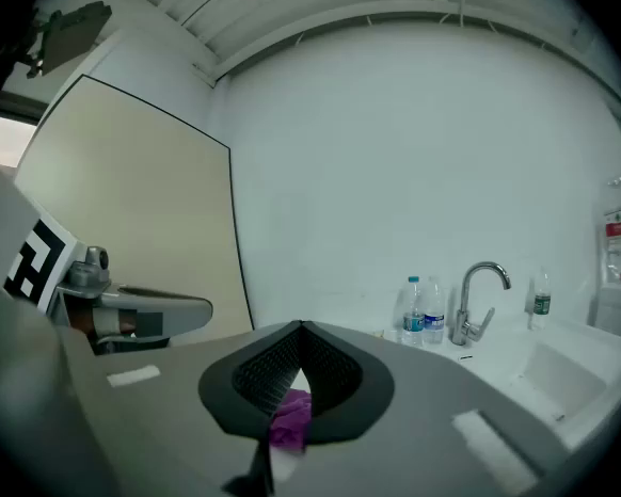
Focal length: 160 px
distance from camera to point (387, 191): 0.537 m
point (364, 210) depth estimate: 0.567 m
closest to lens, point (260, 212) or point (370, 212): Point (370, 212)
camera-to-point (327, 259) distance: 0.611 m
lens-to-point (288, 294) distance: 0.660 m
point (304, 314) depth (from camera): 0.629 m
